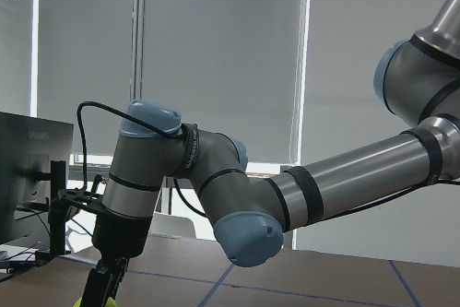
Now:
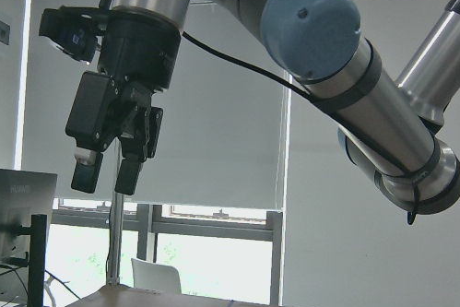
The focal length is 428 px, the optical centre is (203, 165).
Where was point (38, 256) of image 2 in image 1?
[59, 201]
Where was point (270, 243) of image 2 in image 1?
hidden
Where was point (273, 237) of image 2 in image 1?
hidden
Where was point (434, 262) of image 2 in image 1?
[448, 213]
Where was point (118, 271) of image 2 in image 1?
hidden
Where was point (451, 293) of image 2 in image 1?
out of view
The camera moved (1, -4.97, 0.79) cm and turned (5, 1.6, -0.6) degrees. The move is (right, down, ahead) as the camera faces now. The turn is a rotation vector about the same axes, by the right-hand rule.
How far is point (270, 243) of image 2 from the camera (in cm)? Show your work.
In image 1: hidden, so can't triangulate
Estimated depth ≈ 266.0 cm
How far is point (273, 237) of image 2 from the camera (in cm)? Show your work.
In image 1: hidden, so can't triangulate
Estimated depth ≈ 261.3 cm
